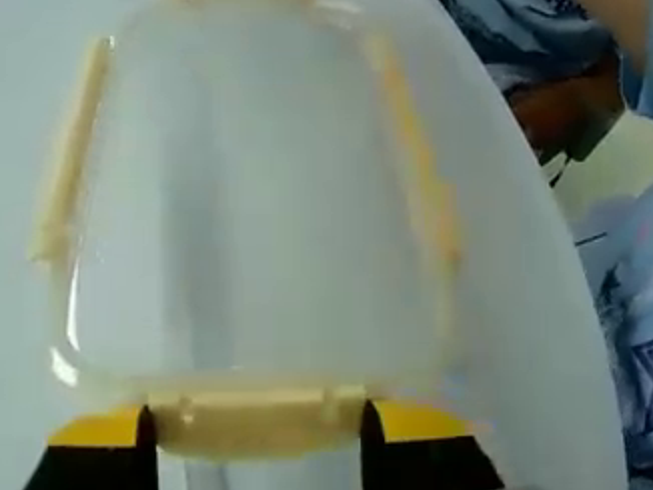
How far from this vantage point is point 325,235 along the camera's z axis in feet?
0.703

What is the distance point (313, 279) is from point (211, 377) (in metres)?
0.067

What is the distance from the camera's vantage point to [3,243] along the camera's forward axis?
19.2 centimetres

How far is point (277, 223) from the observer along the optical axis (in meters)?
0.214

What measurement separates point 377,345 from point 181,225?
11.4 centimetres

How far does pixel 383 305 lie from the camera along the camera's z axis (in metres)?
0.203

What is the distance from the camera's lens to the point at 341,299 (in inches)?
7.94

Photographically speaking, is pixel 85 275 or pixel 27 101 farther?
pixel 27 101

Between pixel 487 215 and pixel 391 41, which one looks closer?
pixel 487 215

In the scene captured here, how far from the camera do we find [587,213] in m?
0.481

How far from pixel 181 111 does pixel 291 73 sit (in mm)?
75

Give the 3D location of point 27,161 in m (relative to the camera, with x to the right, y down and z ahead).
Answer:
(-0.188, -0.051, 0.217)

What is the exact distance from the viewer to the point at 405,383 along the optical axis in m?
0.190

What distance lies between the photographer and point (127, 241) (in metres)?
0.201

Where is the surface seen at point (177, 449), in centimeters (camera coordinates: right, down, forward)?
(-3.9, 5.8, 10.3)

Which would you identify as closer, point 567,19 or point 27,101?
point 27,101

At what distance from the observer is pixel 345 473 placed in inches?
6.74

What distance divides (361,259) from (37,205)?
187 millimetres

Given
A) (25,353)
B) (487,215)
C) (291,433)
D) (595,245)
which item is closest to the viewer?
(291,433)

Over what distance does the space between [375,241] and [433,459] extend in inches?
5.67

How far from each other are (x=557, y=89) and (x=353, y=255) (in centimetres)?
47.8

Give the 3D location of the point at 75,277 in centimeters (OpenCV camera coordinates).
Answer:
(-12.8, 1.9, 19.1)

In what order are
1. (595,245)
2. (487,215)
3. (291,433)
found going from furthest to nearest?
(595,245), (487,215), (291,433)
